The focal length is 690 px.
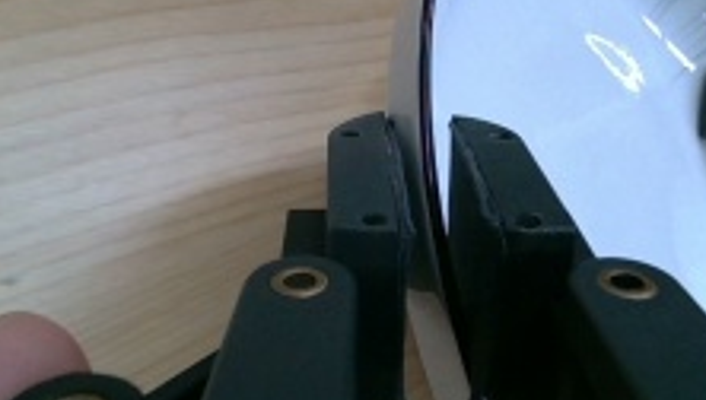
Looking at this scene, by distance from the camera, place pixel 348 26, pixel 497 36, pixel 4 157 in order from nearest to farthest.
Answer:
pixel 4 157
pixel 497 36
pixel 348 26

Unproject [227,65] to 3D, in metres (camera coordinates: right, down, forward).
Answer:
(-0.036, -0.039, 0.198)

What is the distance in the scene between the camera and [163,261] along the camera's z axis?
16.6cm

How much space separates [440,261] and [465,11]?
0.098 metres

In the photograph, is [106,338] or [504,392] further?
[106,338]

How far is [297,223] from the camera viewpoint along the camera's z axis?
0.092 metres

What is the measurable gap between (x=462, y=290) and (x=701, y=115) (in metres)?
0.160

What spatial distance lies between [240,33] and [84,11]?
0.151 ft

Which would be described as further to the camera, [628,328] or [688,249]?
[688,249]

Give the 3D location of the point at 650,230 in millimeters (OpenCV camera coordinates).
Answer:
(85, 8, 197)

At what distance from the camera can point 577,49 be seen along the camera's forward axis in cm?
19.3

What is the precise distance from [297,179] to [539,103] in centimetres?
7.0

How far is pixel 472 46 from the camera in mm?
170

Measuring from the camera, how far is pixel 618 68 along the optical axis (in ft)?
0.661

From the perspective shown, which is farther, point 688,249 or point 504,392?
point 688,249

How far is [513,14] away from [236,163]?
0.085 meters

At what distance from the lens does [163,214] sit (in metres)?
0.170

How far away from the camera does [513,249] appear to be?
0.076 metres

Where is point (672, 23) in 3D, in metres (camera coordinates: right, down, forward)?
(0.099, -0.055, 0.209)

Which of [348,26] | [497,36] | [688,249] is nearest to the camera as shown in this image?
[497,36]

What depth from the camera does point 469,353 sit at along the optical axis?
8.7cm

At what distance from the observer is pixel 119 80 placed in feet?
0.576

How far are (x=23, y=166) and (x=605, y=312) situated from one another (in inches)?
5.18
